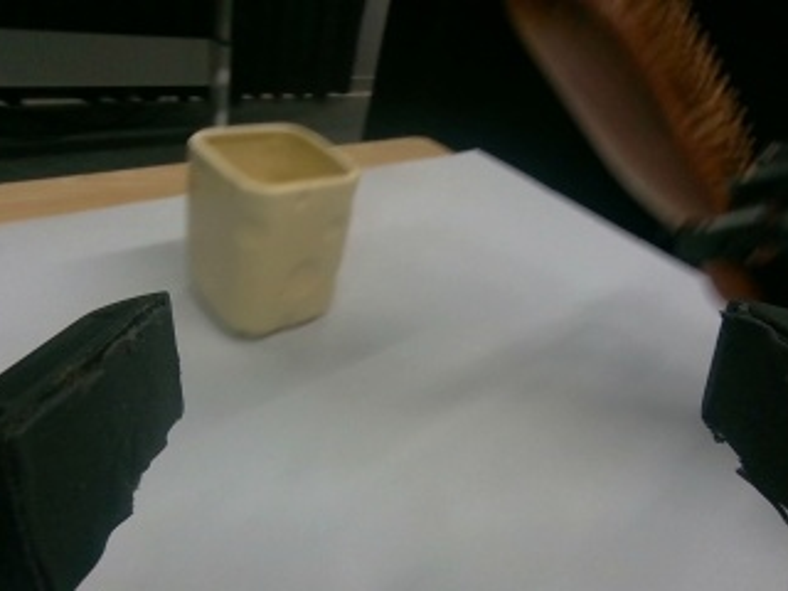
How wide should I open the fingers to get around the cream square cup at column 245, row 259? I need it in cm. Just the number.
9.8

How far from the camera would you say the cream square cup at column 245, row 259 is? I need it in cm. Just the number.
30.7

